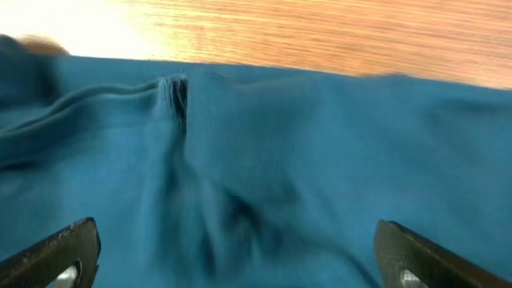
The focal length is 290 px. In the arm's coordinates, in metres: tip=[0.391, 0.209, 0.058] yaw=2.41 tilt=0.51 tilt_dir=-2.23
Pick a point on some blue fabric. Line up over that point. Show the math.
Blue fabric: pixel (236, 167)
Going straight down, the gripper lands at: (246, 200)
Offset right in the picture ≈ -0.006 m
Offset up in the picture ≈ 0.019 m
Picture right, in the arm's axes = (cos(yaw), sin(yaw)) = (cos(2.41), sin(2.41)) = (-0.744, 0.668)
Picture up, in the arm's axes = (-sin(yaw), cos(yaw)) = (-0.668, -0.744)
Move = offset right × picture right + offset up × picture up = -0.006 × (-0.744, 0.668) + 0.019 × (-0.668, -0.744) = (-0.008, -0.018) m
Target = tip + move = (0.391, 0.209) + (-0.008, -0.018) = (0.383, 0.191) m
Length of the move = √((-0.008)² + (-0.018)²) = 0.01970 m
Already lined up (within 0.02 m)? 0.01970 < 0.02, so yes
